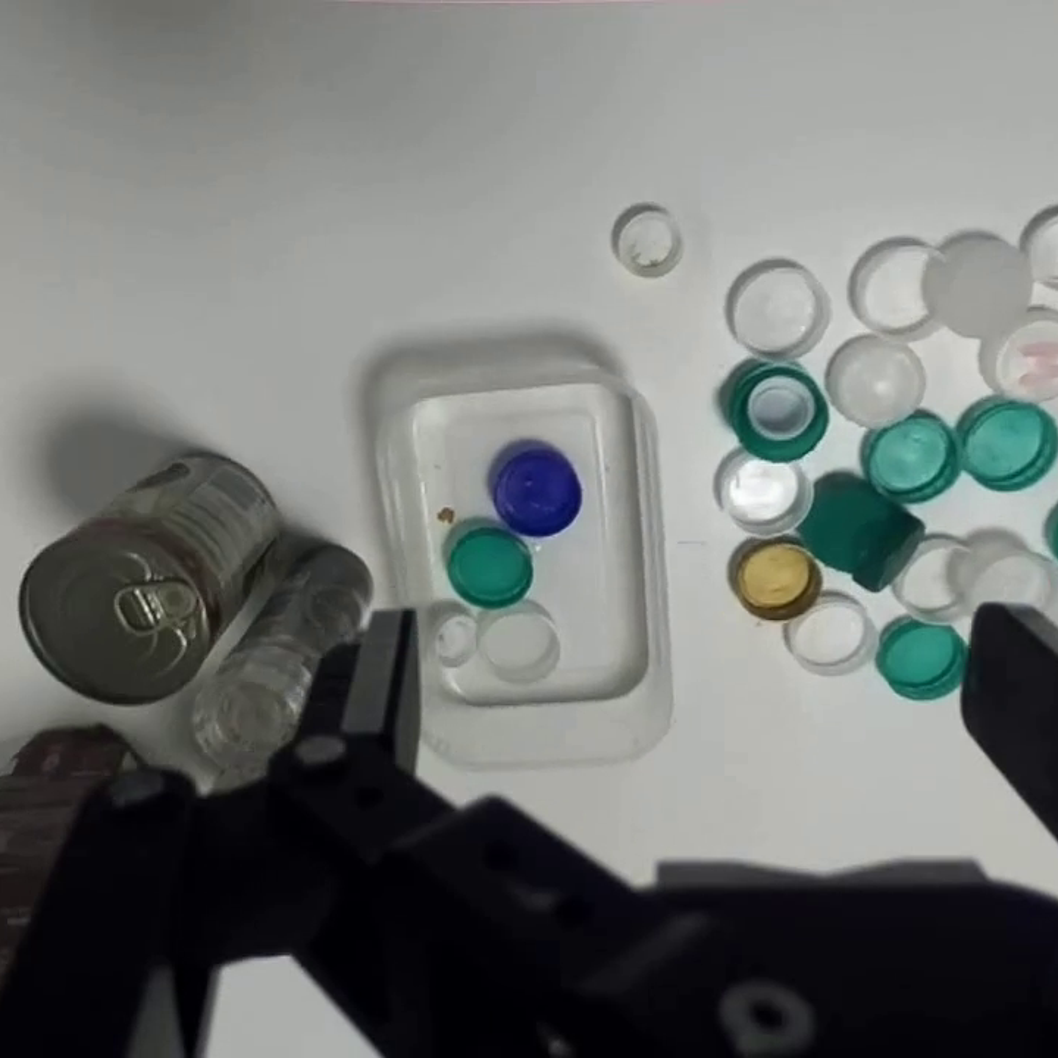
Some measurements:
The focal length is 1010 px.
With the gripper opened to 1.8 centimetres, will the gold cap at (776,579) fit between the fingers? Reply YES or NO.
NO
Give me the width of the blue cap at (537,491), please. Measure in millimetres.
41 millimetres
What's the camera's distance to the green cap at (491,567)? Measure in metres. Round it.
0.47 metres
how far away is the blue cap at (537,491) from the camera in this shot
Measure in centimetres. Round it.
46 centimetres
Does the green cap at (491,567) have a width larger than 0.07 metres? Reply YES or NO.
NO
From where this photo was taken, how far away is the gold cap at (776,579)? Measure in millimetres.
473 millimetres
